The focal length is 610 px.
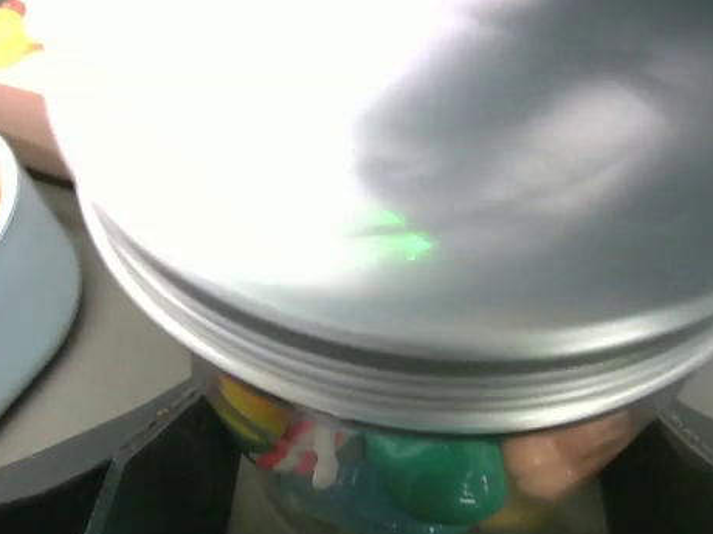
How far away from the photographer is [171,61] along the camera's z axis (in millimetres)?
69

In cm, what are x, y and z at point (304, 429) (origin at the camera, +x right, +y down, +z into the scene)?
(-0.7, 2.1, 8.0)

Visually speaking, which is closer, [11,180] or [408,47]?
[408,47]

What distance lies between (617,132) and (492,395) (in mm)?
30

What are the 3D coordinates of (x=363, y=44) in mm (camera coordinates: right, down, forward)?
(1, -25, 69)

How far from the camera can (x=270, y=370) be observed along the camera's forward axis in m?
0.06

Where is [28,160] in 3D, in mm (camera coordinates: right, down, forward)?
(-92, -30, 181)

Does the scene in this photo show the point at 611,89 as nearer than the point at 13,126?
Yes

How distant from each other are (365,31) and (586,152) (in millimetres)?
29

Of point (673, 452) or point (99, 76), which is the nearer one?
point (99, 76)

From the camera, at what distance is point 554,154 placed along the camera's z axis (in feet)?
0.20

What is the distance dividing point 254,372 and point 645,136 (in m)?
0.05

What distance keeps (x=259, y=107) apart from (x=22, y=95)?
141mm

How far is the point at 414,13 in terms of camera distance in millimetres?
71

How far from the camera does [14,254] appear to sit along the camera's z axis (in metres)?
0.14

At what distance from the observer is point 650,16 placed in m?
0.07

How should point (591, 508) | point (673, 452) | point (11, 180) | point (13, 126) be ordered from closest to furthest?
1. point (673, 452)
2. point (591, 508)
3. point (11, 180)
4. point (13, 126)

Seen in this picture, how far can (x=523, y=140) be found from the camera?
0.201ft

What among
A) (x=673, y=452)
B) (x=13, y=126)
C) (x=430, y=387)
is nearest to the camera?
(x=430, y=387)

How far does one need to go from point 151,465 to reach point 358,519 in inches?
1.33

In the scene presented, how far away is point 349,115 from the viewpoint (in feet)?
0.21

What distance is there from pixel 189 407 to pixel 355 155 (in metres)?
0.07

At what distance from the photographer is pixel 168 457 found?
102 mm
